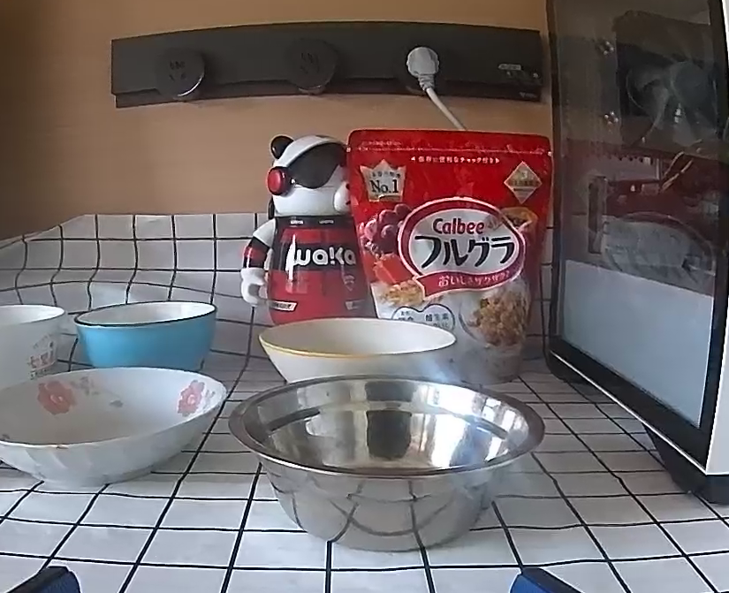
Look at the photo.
The distance between the lens and the spot at (257, 136) is 75.4 cm.
Taking depth into account, the spot at (10, 220) and the spot at (91, 1) are 30.2 cm apart.
Relative to the camera, the spot at (91, 1) sits at a depth of 73.0 cm.
The distance from the camera to the spot at (505, 213) comes out to 67.7 cm.
The estimated depth of the spot at (10, 220) from the camera is 75.9 cm.
In camera coordinates, the spot at (504, 103) has a depth of 75.5 cm.
